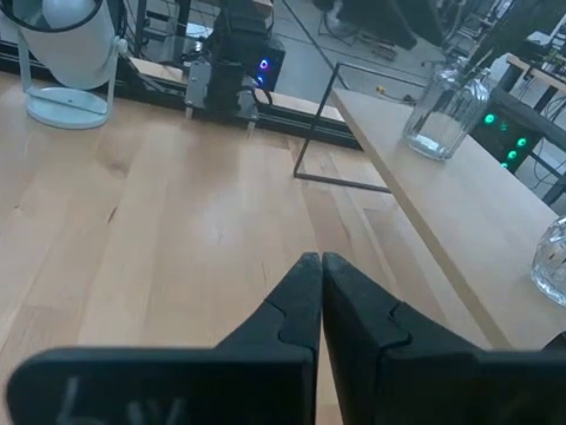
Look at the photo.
What distance is pixel column 237, row 294 from the camera at in cm? No need to be exact. -> About 37 cm.
What distance is pixel column 153, row 90 from the camera at in cm? No need to be exact. -> About 60 cm.
What distance is pixel column 546, row 145 from the camera at in cm? No need to be exact. -> About 301 cm.
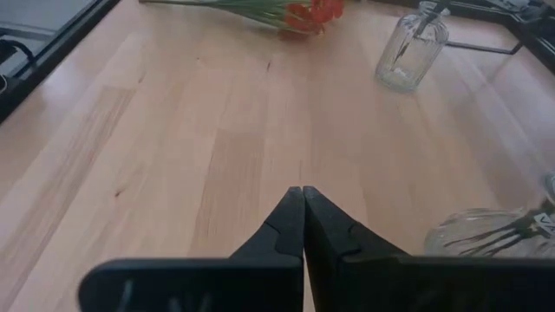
What distance is pixel column 62, row 214 from the camera at in cm? No need to be exact. -> About 20 cm.
What distance is pixel column 375, row 267 from the camera at in cm? No need to be exact. -> About 5 cm.
What distance is pixel column 362, row 90 from the camera at in cm? No need to be exact. -> About 35 cm.
